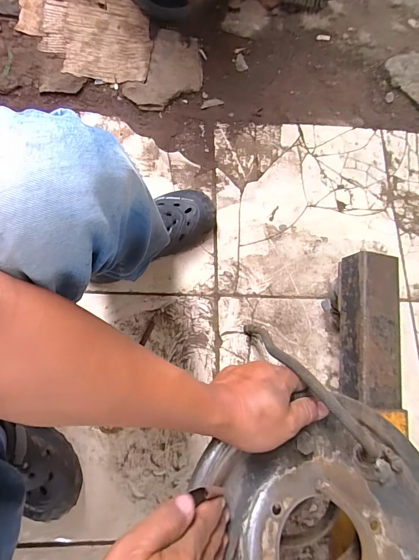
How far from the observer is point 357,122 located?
773 millimetres

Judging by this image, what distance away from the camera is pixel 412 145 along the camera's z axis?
797mm

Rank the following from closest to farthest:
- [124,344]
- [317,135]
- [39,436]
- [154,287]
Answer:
[124,344]
[39,436]
[154,287]
[317,135]

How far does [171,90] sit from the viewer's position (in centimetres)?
69.0

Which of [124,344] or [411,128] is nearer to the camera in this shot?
[124,344]

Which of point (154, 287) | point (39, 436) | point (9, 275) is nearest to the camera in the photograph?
point (9, 275)

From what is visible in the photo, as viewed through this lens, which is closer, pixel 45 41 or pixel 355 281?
pixel 355 281

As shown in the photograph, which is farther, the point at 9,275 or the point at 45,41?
the point at 45,41

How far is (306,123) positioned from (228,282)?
0.416 metres

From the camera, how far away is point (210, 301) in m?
0.665

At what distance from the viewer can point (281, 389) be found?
0.329m

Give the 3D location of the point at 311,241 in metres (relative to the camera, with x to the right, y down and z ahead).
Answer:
(0.205, -0.086, 0.716)

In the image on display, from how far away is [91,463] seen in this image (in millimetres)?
587

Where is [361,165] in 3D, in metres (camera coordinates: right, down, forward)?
(0.332, -0.262, 0.767)

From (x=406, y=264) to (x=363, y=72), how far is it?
1.540 feet

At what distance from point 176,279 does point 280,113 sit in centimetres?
45.3

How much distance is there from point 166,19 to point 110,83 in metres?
0.204

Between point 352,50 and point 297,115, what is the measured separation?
0.749ft

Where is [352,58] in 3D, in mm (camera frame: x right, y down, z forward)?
(337, -535, 795)

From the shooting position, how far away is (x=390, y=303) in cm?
54.6

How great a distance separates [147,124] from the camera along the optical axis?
69.3 cm

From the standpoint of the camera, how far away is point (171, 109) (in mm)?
703

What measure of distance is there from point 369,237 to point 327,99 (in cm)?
33.4
